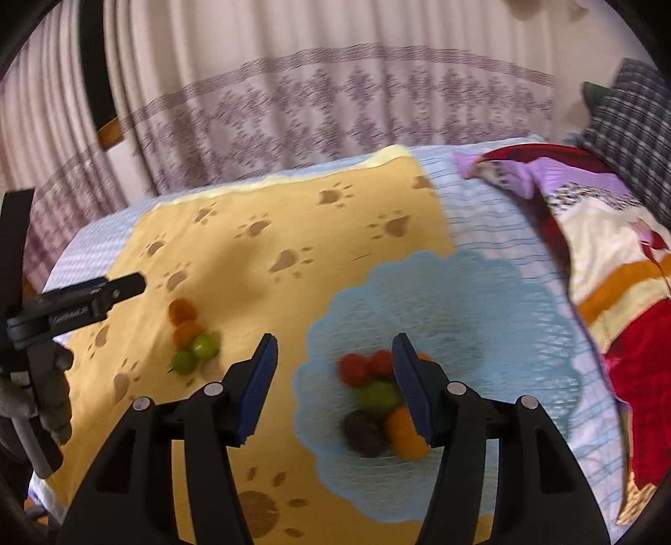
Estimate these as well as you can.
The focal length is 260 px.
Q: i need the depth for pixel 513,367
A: ~16.5 cm
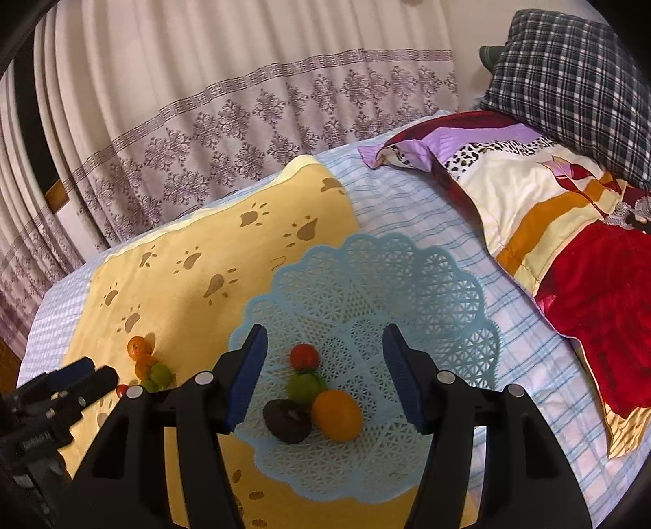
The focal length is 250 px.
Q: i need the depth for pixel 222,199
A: ~56.5 cm
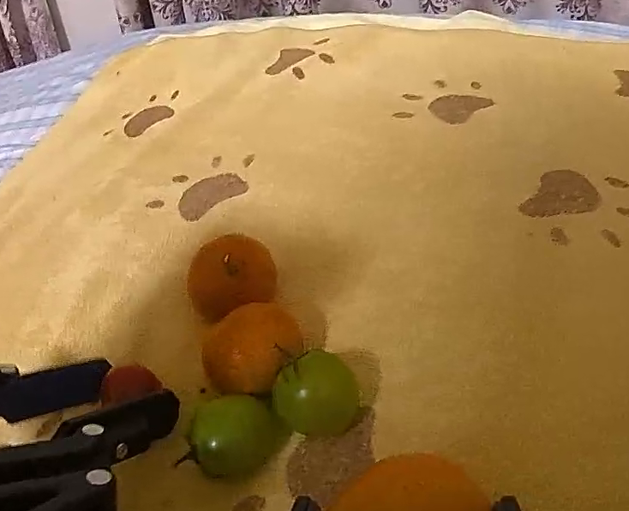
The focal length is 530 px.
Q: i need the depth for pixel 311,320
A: ~21.1 cm
